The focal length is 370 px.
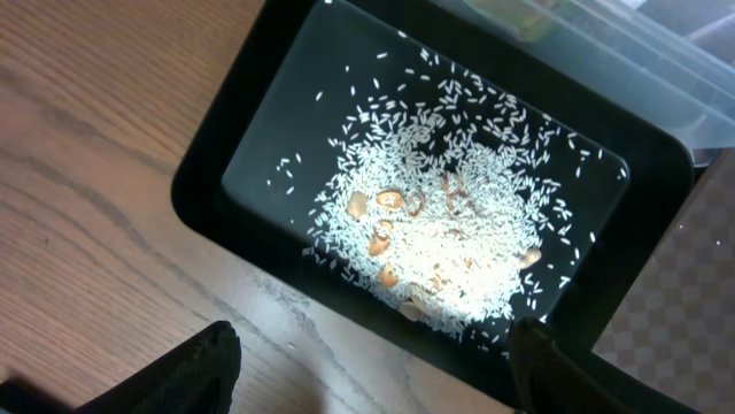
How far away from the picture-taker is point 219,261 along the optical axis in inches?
10.58

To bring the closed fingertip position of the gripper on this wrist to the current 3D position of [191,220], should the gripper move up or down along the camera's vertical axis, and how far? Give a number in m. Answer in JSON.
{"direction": "up", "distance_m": 0.026}

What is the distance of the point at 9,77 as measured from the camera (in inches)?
10.43

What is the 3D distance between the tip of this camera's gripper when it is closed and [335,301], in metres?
0.154

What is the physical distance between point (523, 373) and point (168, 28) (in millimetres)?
298

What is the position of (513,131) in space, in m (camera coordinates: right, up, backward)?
(0.098, 0.052, -0.253)

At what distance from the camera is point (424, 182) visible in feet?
0.840

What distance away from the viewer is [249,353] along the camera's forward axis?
0.272m

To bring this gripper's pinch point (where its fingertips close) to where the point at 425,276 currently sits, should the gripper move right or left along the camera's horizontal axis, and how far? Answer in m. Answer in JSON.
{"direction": "right", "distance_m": 0.039}

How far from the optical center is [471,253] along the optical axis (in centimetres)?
25.7

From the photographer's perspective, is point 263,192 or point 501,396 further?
point 263,192

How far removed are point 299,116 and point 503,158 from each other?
14.3 centimetres

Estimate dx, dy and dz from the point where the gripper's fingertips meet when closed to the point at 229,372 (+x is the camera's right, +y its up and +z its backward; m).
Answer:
(-0.035, -0.008, 0.000)

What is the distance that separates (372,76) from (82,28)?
210 mm

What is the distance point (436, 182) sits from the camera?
0.256 m

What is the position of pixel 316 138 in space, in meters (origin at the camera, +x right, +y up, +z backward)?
(-0.037, 0.048, -0.258)

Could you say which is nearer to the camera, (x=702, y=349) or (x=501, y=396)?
(x=501, y=396)

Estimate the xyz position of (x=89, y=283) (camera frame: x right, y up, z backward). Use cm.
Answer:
(-20.8, -5.6, -27.3)

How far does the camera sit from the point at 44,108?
10.46 inches

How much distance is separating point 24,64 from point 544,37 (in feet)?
1.149

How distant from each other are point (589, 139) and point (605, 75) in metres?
0.062

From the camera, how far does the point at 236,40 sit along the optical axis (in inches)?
10.20

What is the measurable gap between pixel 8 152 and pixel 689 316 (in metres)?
0.500

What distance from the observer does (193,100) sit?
10.33 inches
